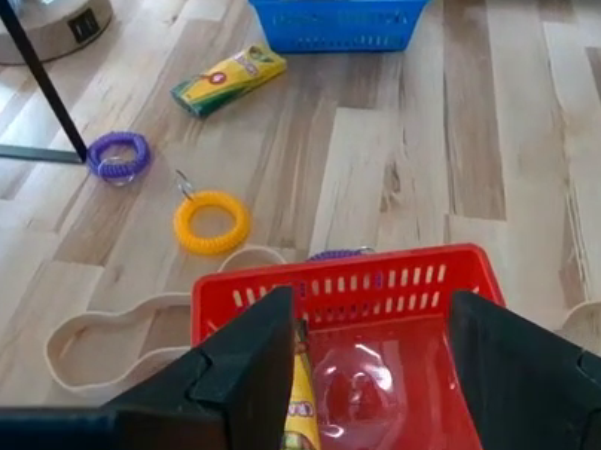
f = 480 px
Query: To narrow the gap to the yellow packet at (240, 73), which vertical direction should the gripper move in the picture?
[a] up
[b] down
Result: [a] up
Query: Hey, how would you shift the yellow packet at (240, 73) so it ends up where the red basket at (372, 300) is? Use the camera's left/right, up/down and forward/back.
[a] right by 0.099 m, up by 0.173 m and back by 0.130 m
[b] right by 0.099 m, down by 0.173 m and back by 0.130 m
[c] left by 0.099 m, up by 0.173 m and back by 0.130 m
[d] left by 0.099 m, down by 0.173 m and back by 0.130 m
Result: [b] right by 0.099 m, down by 0.173 m and back by 0.130 m
